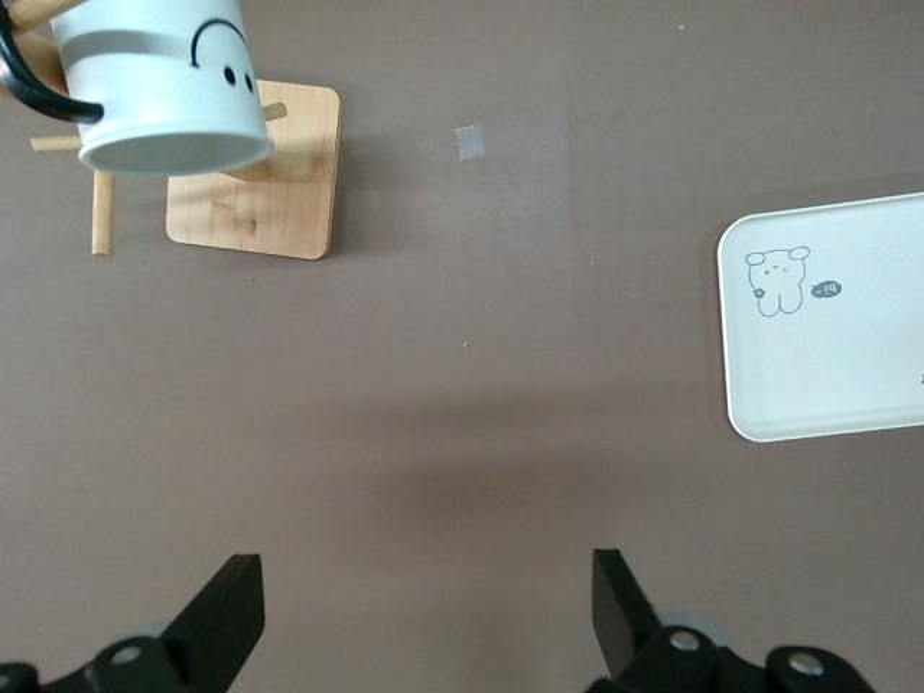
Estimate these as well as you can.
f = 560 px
Operator: What lateral and vertical jog brings the TCP onto the line toward the black loop handle? A rough figure will do.
Robot: 0.17 m to the left and 0.16 m up, then it's aligned.
Operator: TCP to the cup, side/vertical/depth components? A rough figure will do.
Robot: It's 0.13 m to the left, 0.18 m up and 0.10 m forward.
Operator: With 0.2 m more along my pointing direction, would I still be short of the black loop handle?
Robot: no
